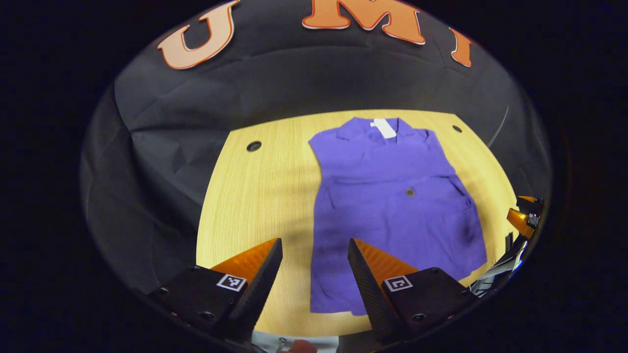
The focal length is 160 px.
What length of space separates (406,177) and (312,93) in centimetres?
42.6

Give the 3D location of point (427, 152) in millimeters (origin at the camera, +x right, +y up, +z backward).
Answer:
(354, 101, -391)

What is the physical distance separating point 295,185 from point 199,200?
2.453 ft

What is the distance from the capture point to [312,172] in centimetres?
40.0

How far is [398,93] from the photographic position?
45.7 centimetres

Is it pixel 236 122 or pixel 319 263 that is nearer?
pixel 319 263

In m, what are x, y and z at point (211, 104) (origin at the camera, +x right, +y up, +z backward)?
(-0.374, 0.316, -0.414)

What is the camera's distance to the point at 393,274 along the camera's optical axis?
0.247ft

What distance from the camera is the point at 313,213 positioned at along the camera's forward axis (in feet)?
1.094

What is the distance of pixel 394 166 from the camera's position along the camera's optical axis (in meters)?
0.371

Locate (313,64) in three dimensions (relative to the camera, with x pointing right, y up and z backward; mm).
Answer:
(-2, 393, -341)

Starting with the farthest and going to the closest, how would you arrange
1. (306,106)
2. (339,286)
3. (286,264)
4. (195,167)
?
1. (195,167)
2. (306,106)
3. (286,264)
4. (339,286)

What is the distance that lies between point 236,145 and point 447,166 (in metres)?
0.729

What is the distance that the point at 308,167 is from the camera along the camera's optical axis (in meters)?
0.412

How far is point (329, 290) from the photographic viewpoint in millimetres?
220

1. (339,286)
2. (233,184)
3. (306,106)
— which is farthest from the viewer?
(306,106)

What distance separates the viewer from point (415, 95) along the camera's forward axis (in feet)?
1.483

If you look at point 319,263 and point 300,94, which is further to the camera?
point 300,94

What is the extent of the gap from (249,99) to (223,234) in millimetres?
489

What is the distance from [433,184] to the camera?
0.321m

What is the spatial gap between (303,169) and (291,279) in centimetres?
30.1

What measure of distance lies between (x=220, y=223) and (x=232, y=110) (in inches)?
17.82

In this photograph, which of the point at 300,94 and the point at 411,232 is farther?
the point at 300,94
